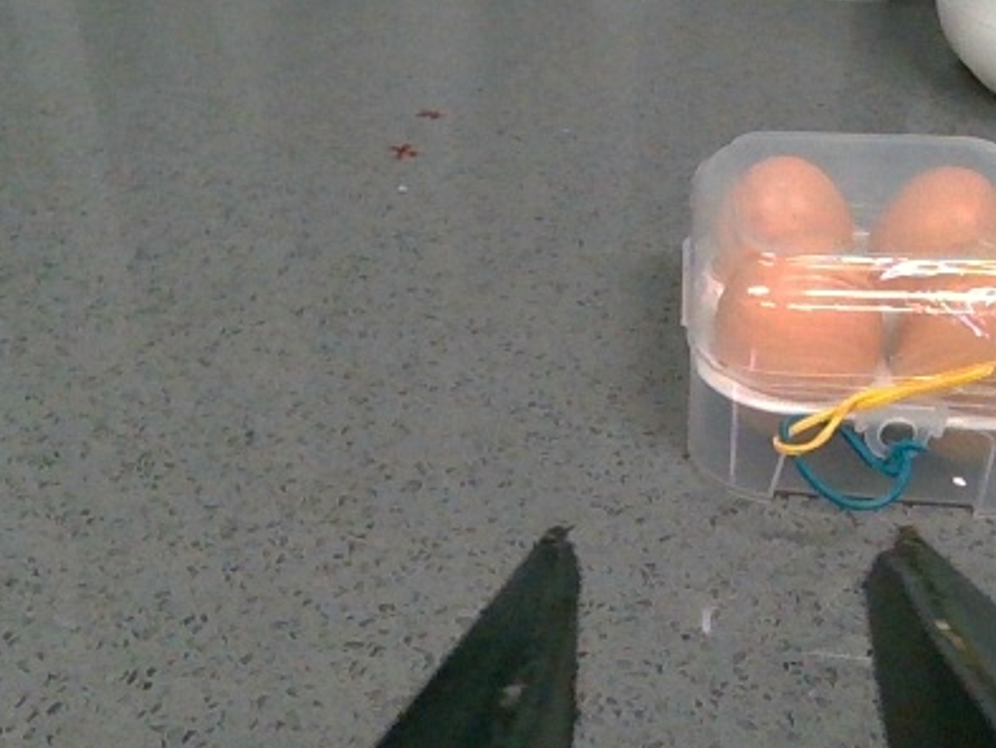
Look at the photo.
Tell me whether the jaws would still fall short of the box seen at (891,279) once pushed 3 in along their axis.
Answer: yes
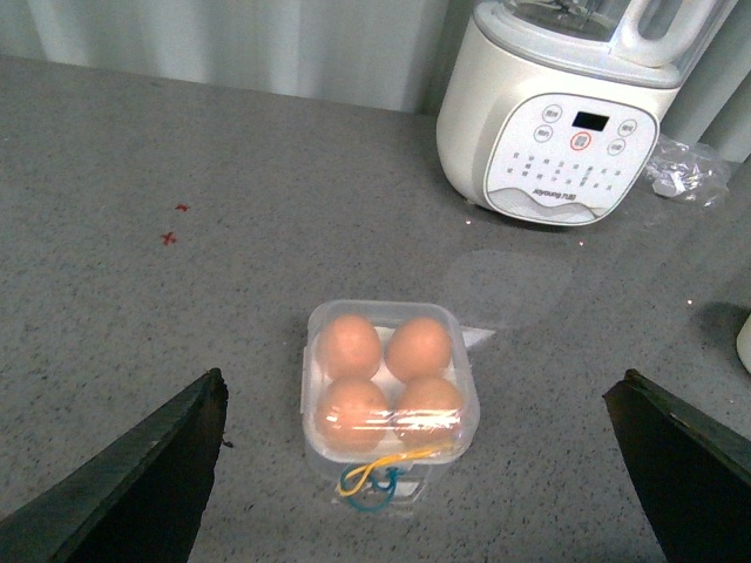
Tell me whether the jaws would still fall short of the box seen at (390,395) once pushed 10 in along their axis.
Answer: no
